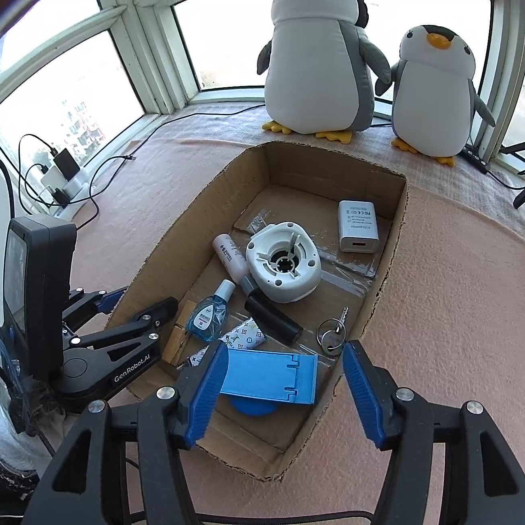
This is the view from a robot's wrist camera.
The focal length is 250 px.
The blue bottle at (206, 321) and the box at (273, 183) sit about 185 mm from each other.
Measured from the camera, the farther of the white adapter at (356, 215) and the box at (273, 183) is the box.
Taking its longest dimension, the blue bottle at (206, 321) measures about 56 mm.
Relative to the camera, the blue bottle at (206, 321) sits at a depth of 194 mm.
